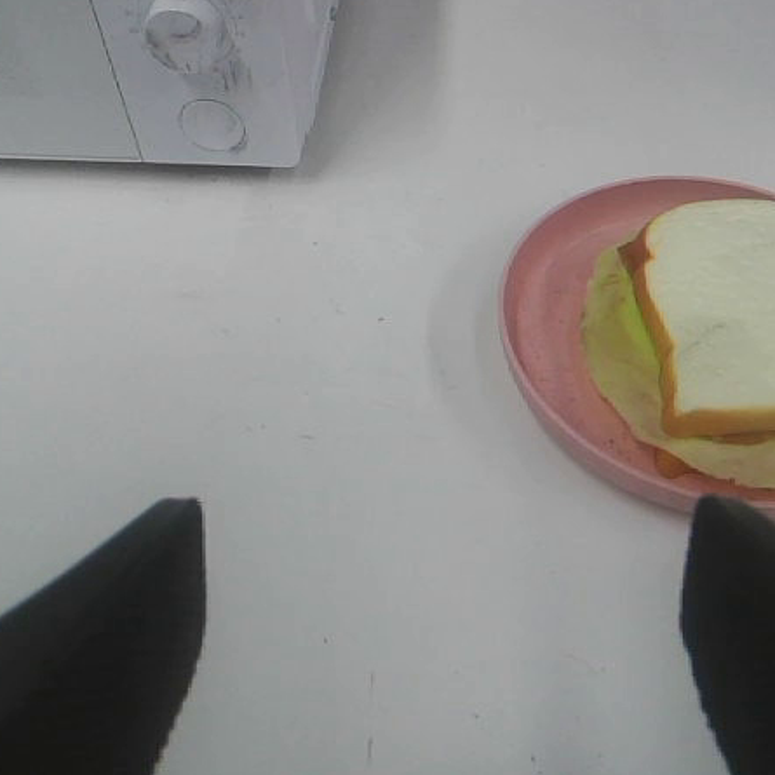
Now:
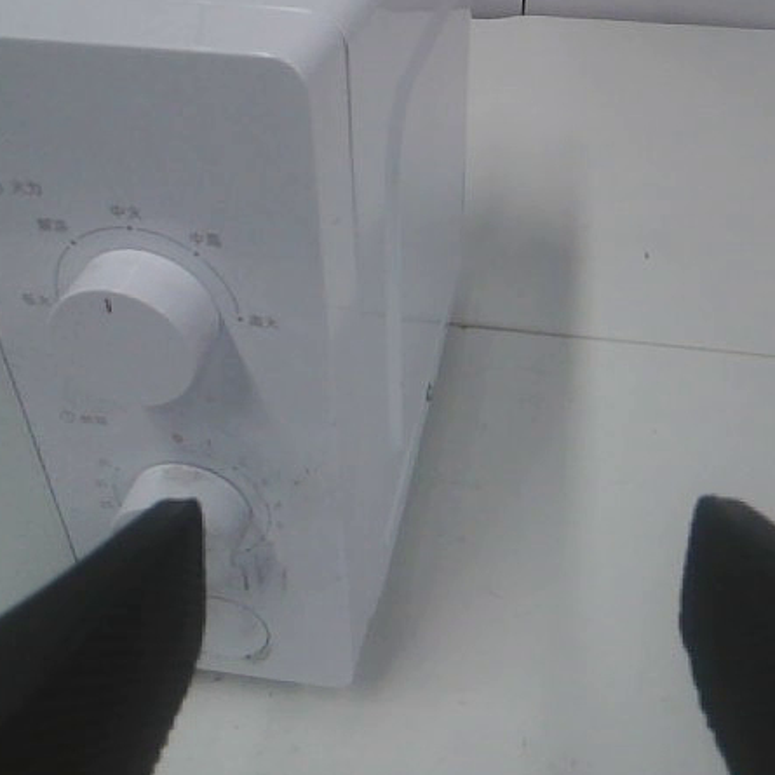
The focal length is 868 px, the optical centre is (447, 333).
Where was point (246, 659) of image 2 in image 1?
[231, 151]
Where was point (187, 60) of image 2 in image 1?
out of view
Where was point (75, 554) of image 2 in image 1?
[116, 77]
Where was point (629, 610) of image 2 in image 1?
[475, 131]
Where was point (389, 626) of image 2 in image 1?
[320, 150]
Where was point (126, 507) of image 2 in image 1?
[150, 15]
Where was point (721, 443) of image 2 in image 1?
[545, 40]
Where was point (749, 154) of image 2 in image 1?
out of view
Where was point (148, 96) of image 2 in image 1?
out of view
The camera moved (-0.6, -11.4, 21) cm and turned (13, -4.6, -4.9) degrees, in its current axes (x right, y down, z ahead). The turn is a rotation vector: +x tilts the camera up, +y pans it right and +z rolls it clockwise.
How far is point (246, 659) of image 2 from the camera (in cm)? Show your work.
Same point in image 1: (231, 151)
Lens distortion: small
Corrected for the turn = (231, 151) rotated by (-13, 4.6, 4.9) degrees = (315, 338)
Disparity in y = 338 - 659 = -321 px
Pixels from centre = 338 - 333 = 5 px
Depth = (focal length * move down - pixels from centre * move ahead) / disparity = (868 * (-11.4) - 5 * 21) / (-321) = (-9895.2 - 105) / (-321) = -10000.2 / (-321) = 31.2 cm
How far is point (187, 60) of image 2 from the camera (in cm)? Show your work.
Same point in image 1: out of view, so can't triangulate
Depth ~ 18.6 cm
